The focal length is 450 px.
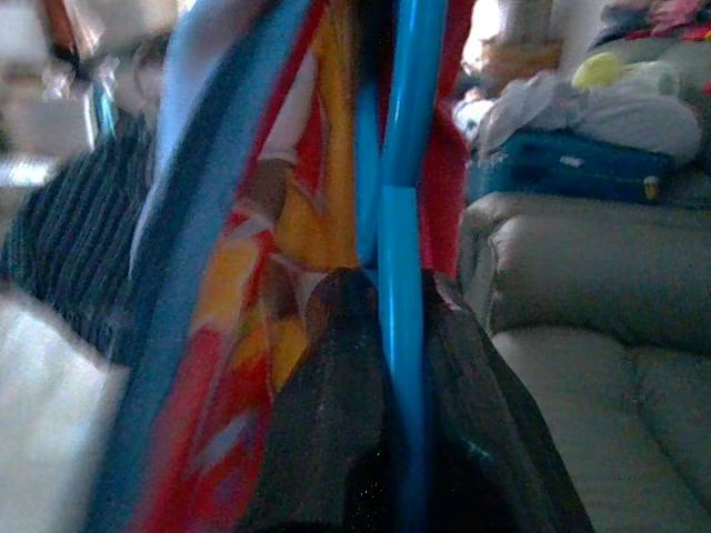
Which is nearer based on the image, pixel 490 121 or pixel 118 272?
pixel 118 272

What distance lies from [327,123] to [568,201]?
812 millimetres

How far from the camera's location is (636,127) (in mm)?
842

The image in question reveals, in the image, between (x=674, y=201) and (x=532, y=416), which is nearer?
(x=532, y=416)

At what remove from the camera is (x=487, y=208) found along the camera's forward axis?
2.751ft

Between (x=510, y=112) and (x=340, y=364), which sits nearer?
(x=340, y=364)

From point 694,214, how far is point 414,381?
37.54 inches

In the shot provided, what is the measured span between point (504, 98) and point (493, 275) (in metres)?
0.370

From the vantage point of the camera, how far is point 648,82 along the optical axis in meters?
0.869

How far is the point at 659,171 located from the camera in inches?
33.71

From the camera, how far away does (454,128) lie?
11.1cm

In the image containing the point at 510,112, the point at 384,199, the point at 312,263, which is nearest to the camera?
the point at 384,199

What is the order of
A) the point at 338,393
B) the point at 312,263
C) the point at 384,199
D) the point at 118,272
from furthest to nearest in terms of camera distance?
the point at 118,272
the point at 312,263
the point at 384,199
the point at 338,393

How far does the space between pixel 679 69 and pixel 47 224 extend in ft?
3.650

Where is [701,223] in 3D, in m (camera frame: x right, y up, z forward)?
(0.611, 0.067, 0.777)

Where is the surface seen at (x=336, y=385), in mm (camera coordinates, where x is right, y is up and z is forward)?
(-2, -17, 62)

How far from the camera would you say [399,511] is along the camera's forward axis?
63 mm

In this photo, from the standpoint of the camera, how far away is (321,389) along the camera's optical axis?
61 millimetres

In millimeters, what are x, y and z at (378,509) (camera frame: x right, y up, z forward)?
(3, -34, 60)

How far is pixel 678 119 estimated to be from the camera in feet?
2.718

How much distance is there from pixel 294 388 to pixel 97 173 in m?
0.543

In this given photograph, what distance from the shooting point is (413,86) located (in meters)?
0.077
